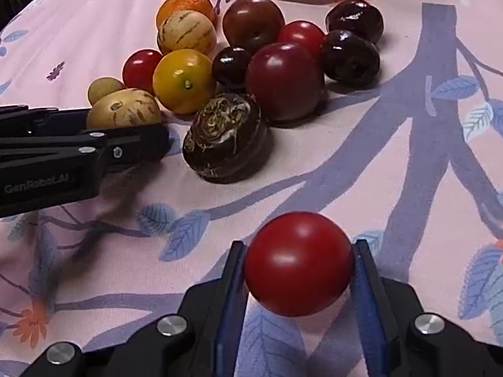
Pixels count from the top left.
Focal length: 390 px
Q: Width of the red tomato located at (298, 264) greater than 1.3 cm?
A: yes
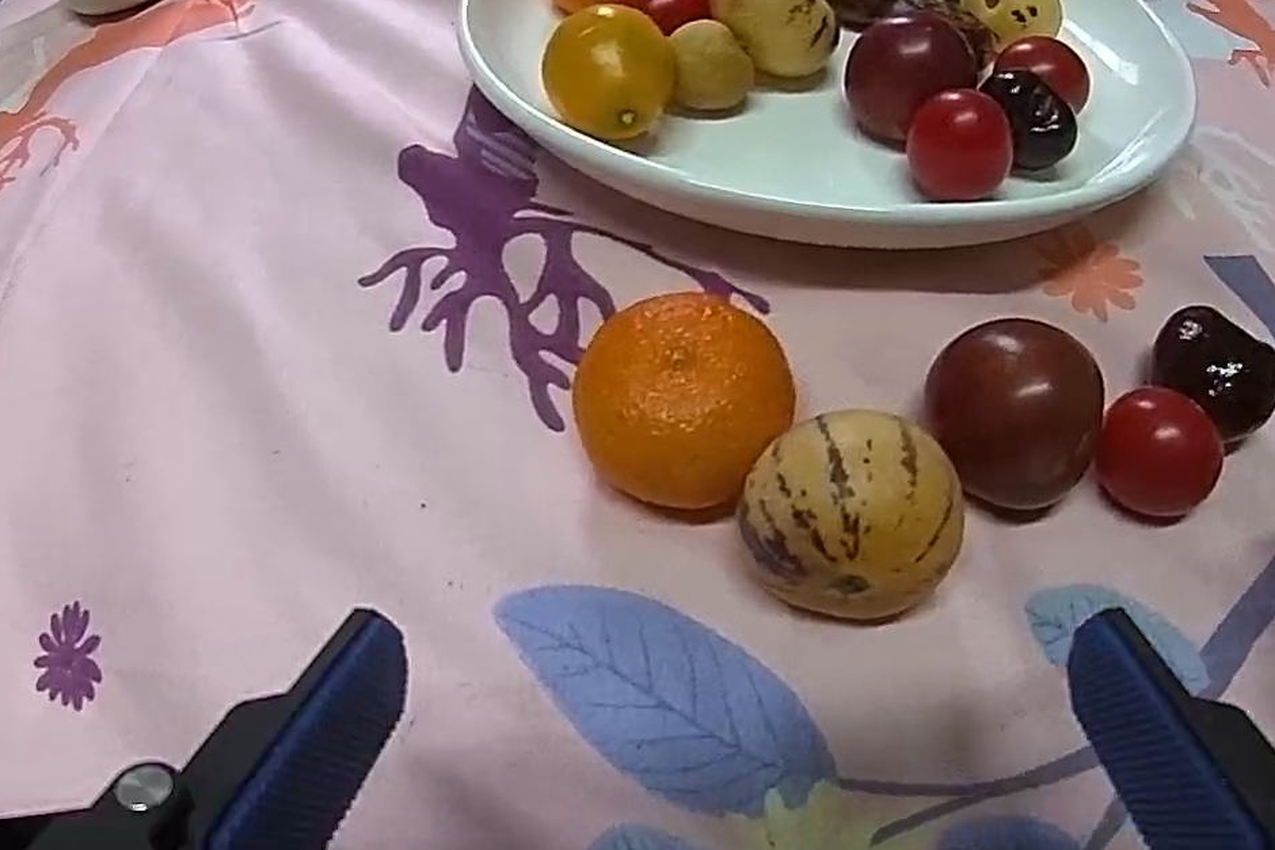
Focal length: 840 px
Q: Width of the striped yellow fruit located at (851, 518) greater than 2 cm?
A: yes
